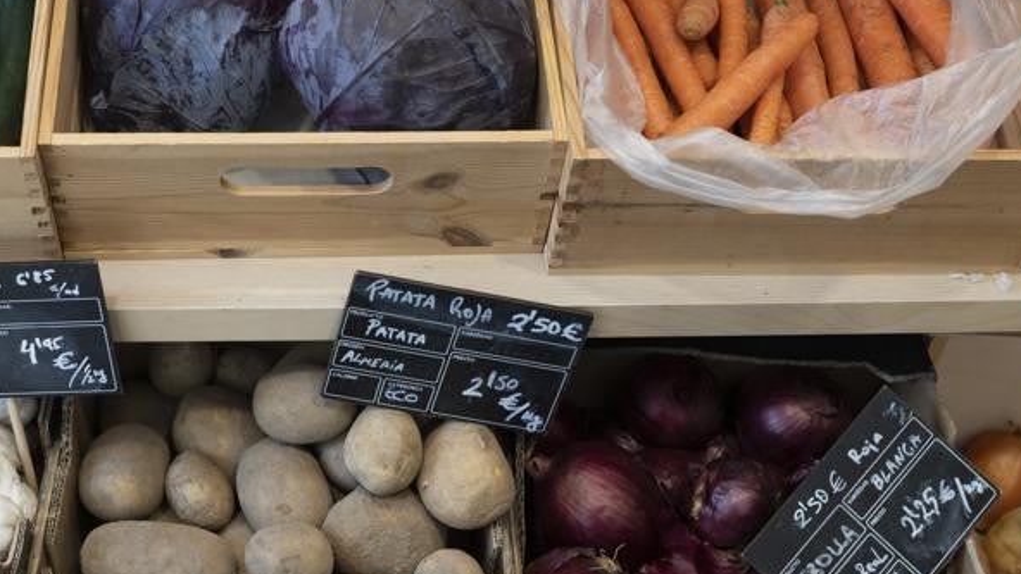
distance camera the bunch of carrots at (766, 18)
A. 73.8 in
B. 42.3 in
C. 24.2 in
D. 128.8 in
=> B. 42.3 in
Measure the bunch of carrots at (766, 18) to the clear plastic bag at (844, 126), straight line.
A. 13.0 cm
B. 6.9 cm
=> A. 13.0 cm
